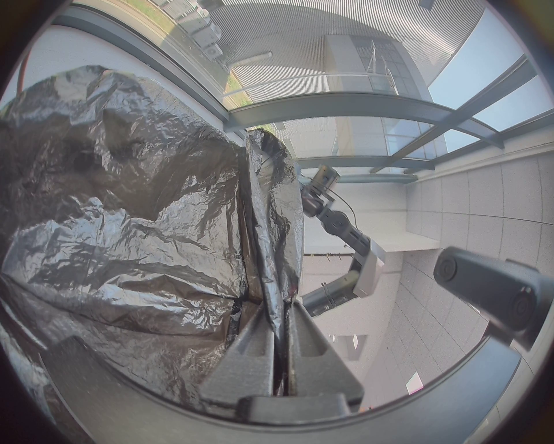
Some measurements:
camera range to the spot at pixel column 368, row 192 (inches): 108.5
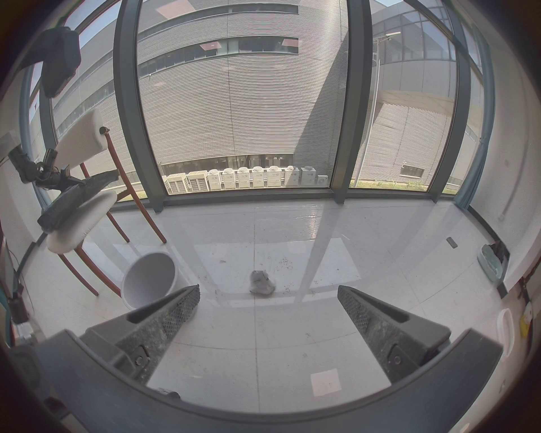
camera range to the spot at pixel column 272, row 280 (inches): 24.8
